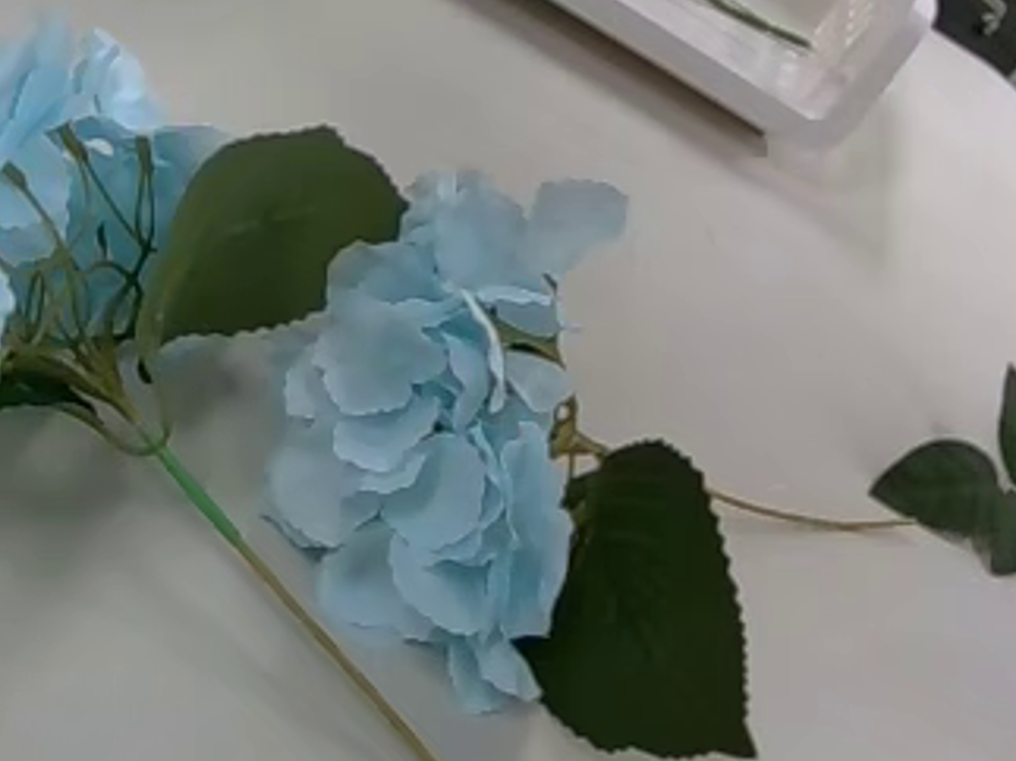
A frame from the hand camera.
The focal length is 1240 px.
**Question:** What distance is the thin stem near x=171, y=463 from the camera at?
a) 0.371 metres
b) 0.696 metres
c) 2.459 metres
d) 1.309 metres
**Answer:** a)

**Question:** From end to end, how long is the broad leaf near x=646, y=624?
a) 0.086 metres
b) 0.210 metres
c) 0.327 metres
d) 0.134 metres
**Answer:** a)

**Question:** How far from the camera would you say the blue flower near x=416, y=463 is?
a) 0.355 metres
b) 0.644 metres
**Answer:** a)

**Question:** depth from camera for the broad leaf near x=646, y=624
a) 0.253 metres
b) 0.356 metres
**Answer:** b)

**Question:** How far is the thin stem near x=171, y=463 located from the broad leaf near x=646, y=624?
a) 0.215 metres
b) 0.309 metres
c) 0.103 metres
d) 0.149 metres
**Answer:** d)

